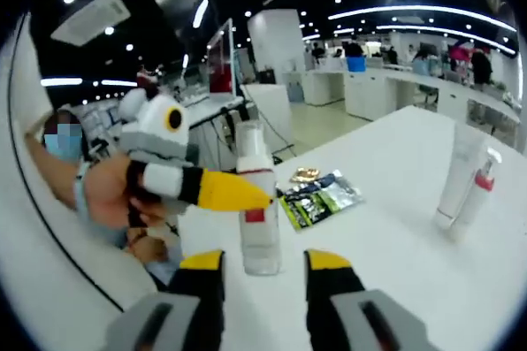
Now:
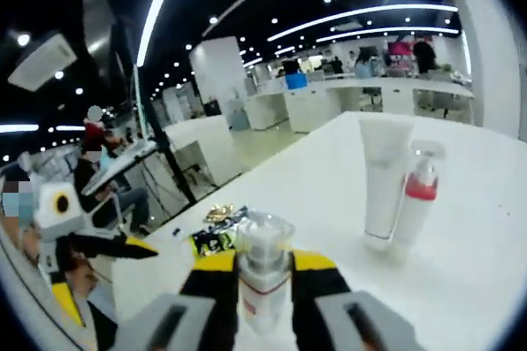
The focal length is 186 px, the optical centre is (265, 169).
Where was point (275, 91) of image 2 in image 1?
[334, 70]
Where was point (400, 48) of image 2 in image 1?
[459, 53]
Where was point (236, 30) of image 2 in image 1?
[298, 4]
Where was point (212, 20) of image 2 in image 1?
out of view
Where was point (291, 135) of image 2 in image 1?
[345, 117]
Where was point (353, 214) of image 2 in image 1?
[423, 196]
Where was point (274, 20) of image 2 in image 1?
[337, 0]
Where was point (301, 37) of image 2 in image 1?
[362, 21]
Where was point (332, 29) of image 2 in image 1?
[393, 19]
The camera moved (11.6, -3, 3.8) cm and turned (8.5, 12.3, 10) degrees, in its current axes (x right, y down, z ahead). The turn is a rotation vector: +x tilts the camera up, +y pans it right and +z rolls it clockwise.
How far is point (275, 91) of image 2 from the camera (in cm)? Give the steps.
In image 1: (334, 70)
Lens distortion: too large to triangulate
Estimated depth ≈ 300.8 cm
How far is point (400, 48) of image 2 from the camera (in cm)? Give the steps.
In image 1: (459, 53)
Lens distortion: too large to triangulate
Estimated depth ≈ 274.9 cm
